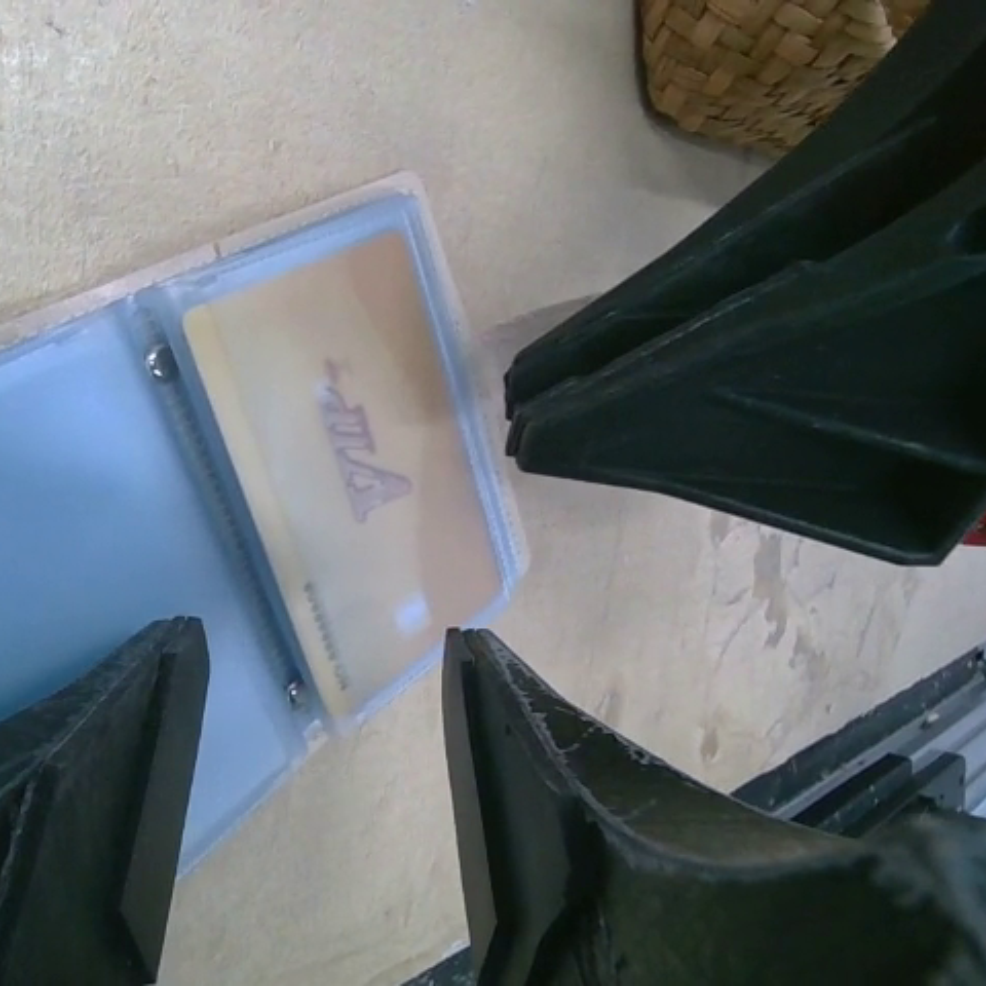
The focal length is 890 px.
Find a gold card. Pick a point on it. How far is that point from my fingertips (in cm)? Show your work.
Where the fingertips would meet: at (322, 644), depth ≈ 14.8 cm
Gold card: at (315, 354), depth ≈ 16.9 cm
Forward = object depth - fingertip depth = 16.9 - 14.8 = 2.1 cm
Right of the fingertips ≈ -0.3 cm
Down from the fingertips ≈ -5.2 cm
Straight-line distance = √(forward² + right² + down²) = √(2.1² + (-0.3)² + (-5.2)²) = 5.6 cm
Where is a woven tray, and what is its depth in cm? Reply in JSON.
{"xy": [756, 62], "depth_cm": 24.0}
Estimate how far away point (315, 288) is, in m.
0.17
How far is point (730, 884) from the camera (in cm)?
4.1
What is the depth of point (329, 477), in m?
0.17
